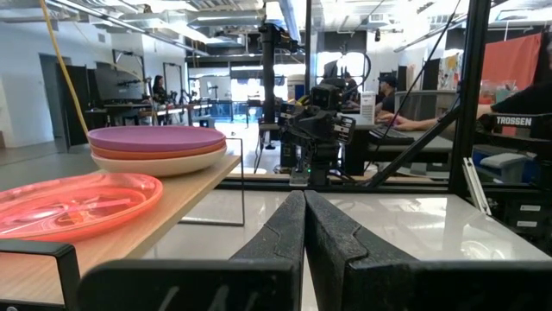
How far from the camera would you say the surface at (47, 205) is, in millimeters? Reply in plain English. The surface at (47, 205) sits 279 mm from the camera.
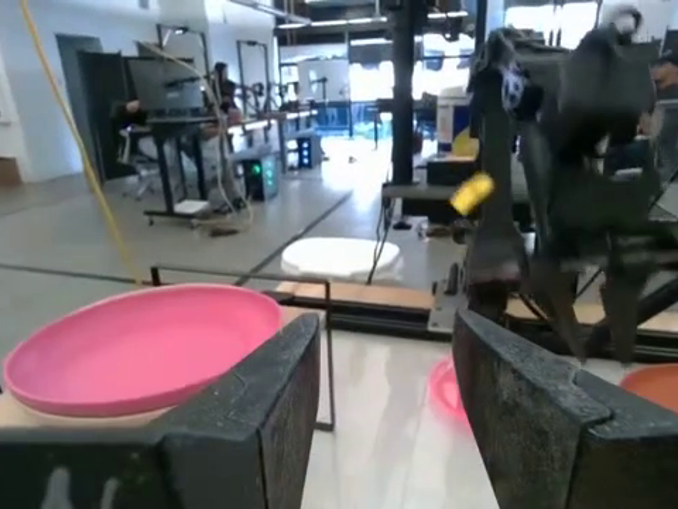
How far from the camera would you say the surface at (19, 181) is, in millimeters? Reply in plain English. The surface at (19, 181) sits 5527 mm from the camera.
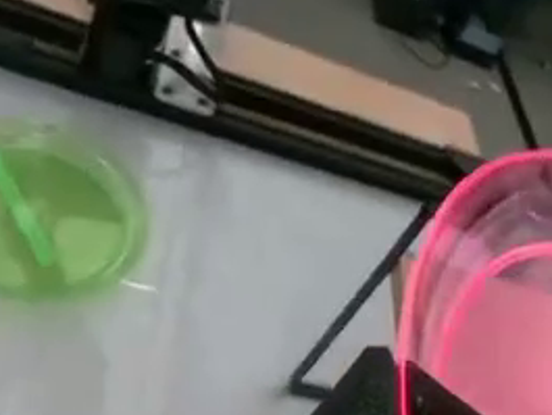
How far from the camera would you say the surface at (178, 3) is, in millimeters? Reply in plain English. The surface at (178, 3) sits 497 mm from the camera.
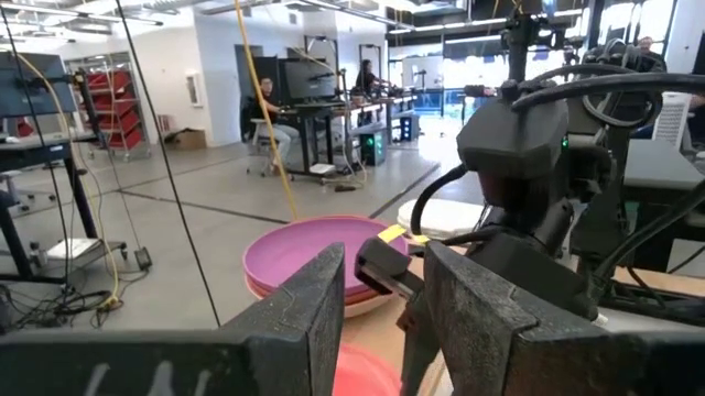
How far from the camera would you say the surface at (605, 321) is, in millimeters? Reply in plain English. The surface at (605, 321) sits 559 mm from the camera.
